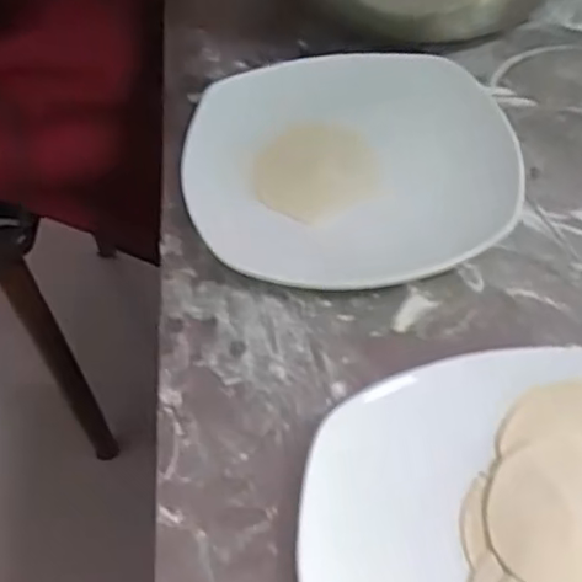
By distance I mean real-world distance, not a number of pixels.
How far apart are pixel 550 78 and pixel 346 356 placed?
0.831 feet

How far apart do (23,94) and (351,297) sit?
34.8 centimetres

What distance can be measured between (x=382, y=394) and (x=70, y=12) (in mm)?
460

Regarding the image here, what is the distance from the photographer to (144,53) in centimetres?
67.9

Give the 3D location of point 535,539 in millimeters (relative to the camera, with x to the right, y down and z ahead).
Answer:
(96, 98, 290)

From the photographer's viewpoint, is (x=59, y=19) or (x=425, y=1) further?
(x=59, y=19)

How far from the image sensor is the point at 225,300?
0.40 meters

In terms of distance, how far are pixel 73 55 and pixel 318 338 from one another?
1.284ft

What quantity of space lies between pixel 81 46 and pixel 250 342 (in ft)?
1.25

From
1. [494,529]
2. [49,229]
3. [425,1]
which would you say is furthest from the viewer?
[49,229]

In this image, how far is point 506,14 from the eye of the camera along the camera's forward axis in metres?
0.51

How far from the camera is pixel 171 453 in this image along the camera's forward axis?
35.1 cm

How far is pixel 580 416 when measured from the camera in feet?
1.05

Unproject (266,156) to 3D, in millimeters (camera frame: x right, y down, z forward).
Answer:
(-13, -78, 470)

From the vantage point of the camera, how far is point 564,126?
0.47 m

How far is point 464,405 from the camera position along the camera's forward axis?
1.083 feet

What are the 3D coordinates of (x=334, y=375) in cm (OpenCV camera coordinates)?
(2.1, 4.1, 37.0)

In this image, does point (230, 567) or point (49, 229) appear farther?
point (49, 229)

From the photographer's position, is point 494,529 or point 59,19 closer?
point 494,529

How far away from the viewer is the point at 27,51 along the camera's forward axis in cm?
63.4

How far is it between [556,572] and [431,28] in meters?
0.36

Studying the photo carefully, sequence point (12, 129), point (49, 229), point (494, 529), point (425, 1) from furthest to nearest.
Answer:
point (49, 229), point (12, 129), point (425, 1), point (494, 529)

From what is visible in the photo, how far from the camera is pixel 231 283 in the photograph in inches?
15.97
